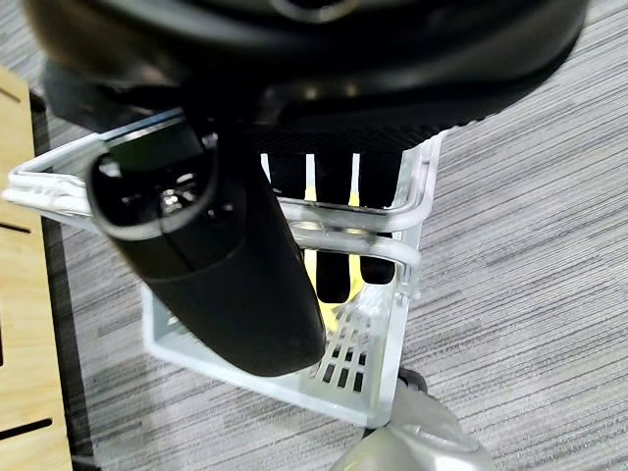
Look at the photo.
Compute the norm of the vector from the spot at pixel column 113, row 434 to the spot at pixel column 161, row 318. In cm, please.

Somewhere around 58.0 centimeters.

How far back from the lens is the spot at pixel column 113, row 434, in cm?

It's about 66.2 centimeters away.

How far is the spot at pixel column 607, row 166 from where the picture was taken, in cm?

The spot at pixel column 607, row 166 sits about 54.7 centimeters away.

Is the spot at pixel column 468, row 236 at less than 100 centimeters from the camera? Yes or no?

yes

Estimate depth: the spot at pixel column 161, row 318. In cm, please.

It's roughly 30.8 centimeters from the lens.

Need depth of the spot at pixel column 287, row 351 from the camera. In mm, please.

Roughly 83 millimeters.

